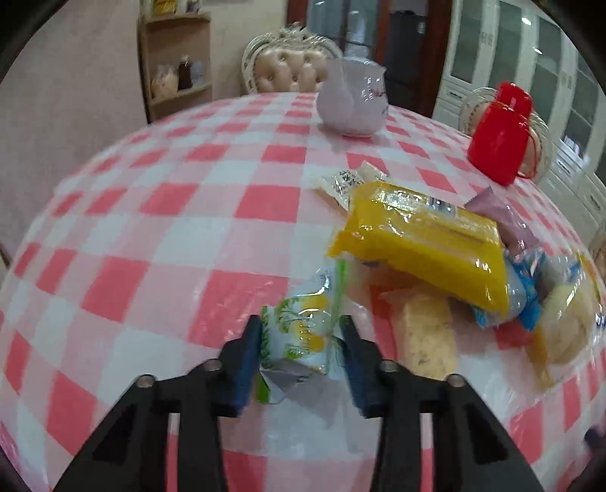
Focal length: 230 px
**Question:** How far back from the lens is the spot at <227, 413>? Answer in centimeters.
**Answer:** I'd say 6.3 cm.

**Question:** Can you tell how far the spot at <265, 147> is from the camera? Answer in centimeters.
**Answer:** Approximately 29.2 cm.

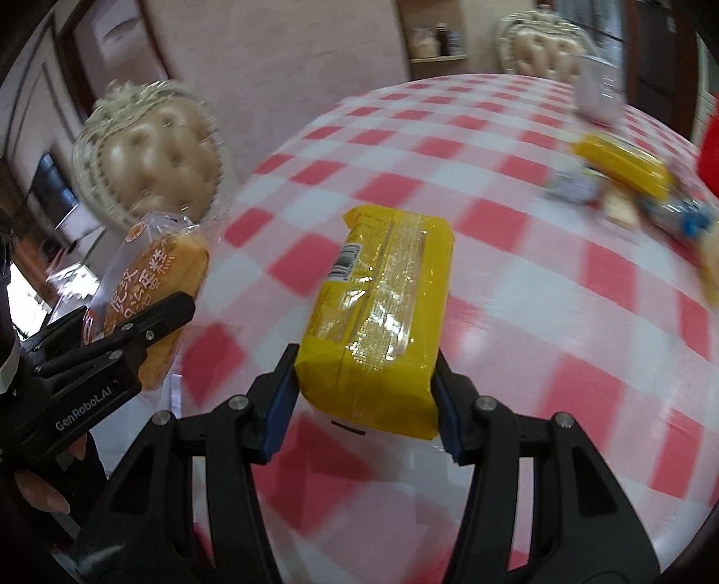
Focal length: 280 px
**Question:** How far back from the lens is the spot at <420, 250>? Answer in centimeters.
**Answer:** I'd say 12.5 cm.

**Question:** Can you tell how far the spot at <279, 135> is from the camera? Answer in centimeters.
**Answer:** Approximately 105.5 cm.

